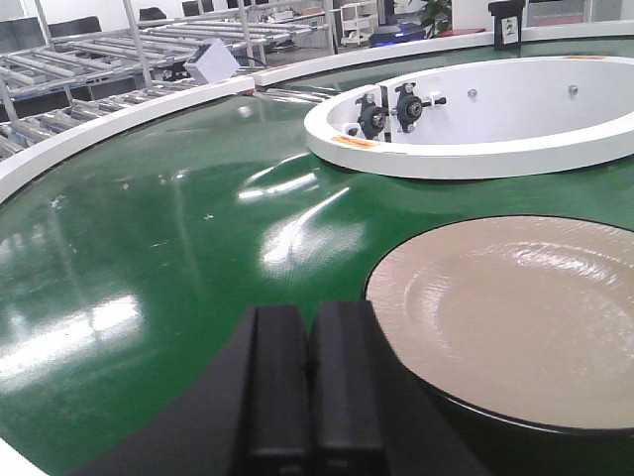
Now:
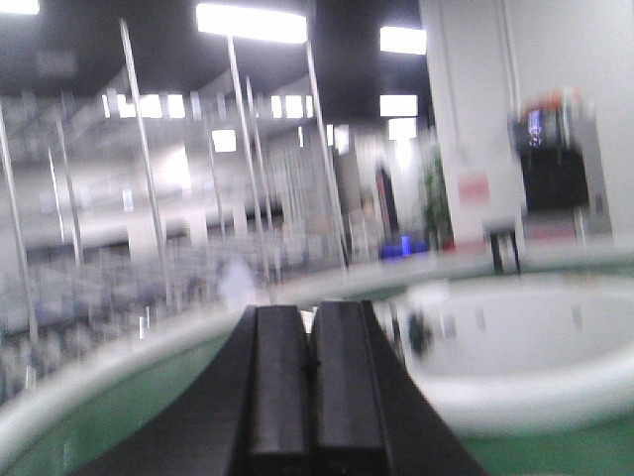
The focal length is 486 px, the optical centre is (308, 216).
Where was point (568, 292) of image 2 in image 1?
[570, 61]
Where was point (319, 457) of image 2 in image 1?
on the gripper
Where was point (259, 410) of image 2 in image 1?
on the gripper
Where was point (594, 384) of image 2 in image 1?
[585, 139]
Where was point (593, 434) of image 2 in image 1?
[573, 185]
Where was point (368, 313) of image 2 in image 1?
on the gripper
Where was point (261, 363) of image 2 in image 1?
on the gripper
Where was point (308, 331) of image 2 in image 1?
on the gripper
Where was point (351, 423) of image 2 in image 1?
on the gripper
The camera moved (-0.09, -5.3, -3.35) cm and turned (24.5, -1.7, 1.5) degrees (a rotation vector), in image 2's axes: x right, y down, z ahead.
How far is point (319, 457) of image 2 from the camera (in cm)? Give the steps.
In image 1: it moves with the camera, so can't triangulate
Depth ≈ 7.7 cm
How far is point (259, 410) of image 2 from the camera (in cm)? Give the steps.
In image 1: it moves with the camera, so can't triangulate
Depth ≈ 8.4 cm
